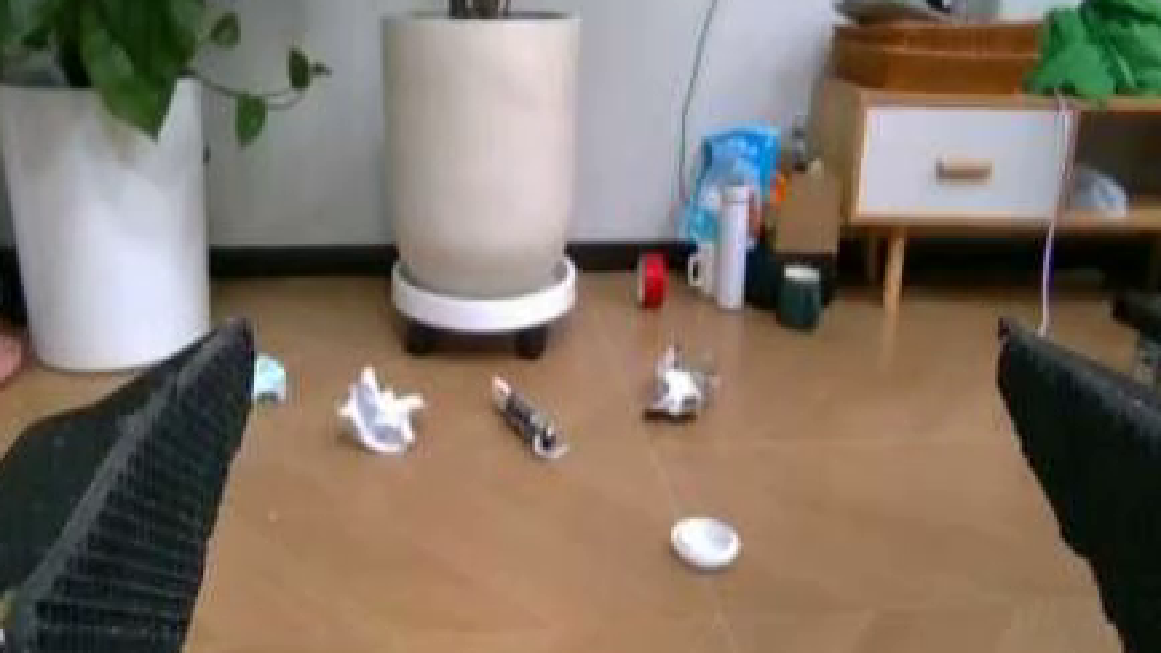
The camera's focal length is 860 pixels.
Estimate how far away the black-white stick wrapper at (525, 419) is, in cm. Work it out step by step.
Physical span: about 17.1 cm
Edge pixels: (492, 385), (560, 454)
Span in the image = sqrt((560 - 492)^2 + (454 - 385)^2) = 97 px
Distance = focal length * physical span / span in the image = 860 * 17.1 / 97 = 151.6 cm
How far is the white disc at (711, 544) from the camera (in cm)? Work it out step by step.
Physical span: about 9.6 cm
Edge pixels: (670, 544), (739, 544)
Span in the image = 739 - 670 = 69 px
Distance = focal length * physical span / span in the image = 860 * 9.6 / 69 = 119.7 cm
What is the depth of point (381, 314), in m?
1.946
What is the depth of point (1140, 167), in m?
2.256
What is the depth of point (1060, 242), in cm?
229.6
